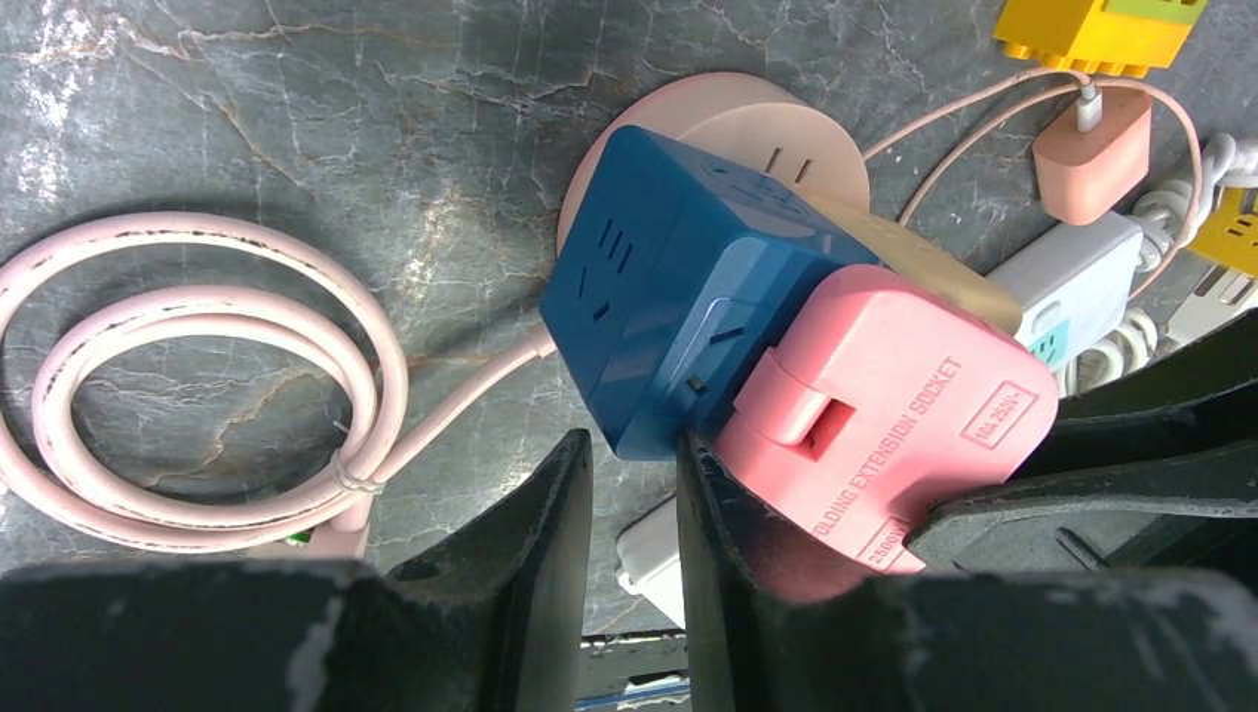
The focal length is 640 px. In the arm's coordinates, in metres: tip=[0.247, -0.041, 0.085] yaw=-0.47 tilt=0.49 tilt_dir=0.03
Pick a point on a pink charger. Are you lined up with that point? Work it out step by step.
Pink charger: at (898, 401)
Spot straight below the gripper: (526, 278)
Offset right in the image ~ 0.043 m
Offset up in the image ~ 0.022 m (measured parallel to the ground, though from here the point appears below the landing spot)
Image right, in the arm's axes = (cos(yaw), sin(yaw)) = (cos(-0.47), sin(-0.47)) = (0.892, -0.453)
Image up, in the arm's axes = (-sin(yaw), cos(yaw)) = (0.453, 0.892)
Move = offset right * image right + offset up * image up = 0.043 * (0.892, -0.453) + 0.022 * (0.453, 0.892) = (0.048, 0.000) m
Goal = tip + move = (0.247, -0.041) + (0.048, 0.000) = (0.295, -0.041) m
Length of the move = sqrt(0.048**2 + 0.000**2) = 0.048 m
Lined up (within 0.02 m)? 0.048 >= 0.02, so no
